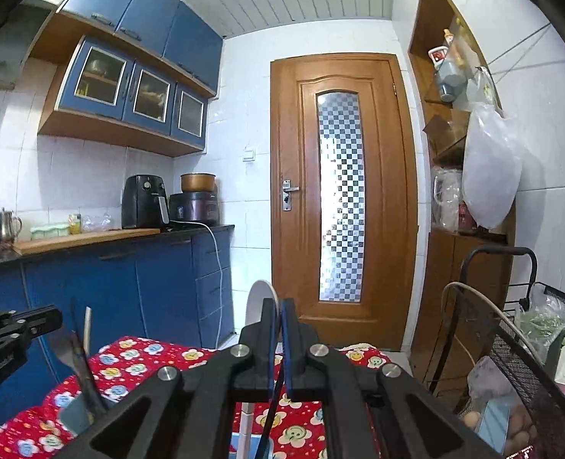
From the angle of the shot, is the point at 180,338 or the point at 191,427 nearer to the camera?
the point at 191,427

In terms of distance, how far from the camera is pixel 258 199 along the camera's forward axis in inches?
57.42

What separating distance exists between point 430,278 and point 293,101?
4.203ft

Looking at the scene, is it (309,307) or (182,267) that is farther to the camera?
(309,307)

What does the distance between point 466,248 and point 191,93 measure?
1.723 m

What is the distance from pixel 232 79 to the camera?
1.459 meters

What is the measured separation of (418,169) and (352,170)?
396mm

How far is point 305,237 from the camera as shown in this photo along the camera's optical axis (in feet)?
4.476

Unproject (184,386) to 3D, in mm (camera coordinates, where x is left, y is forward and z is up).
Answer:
(32, 59, -51)

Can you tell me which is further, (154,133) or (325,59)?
(325,59)

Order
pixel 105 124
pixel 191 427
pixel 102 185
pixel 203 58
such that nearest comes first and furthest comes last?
pixel 191 427
pixel 105 124
pixel 102 185
pixel 203 58

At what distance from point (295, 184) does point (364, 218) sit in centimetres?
44.7

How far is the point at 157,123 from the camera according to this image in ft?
3.517

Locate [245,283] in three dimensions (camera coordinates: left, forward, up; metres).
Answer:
(0.248, 1.520, -0.355)

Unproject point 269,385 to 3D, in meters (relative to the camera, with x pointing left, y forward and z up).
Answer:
(0.004, 0.062, -0.049)

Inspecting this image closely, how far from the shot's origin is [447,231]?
85.2 centimetres

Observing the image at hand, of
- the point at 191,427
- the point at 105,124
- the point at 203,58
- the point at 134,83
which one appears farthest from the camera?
the point at 203,58

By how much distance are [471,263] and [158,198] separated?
136.9 centimetres

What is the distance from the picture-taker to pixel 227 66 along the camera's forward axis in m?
1.462

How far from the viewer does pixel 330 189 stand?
131.7cm

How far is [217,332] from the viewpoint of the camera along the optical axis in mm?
1348

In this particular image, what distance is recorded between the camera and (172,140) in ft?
3.998

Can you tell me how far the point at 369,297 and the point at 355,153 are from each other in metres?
0.845
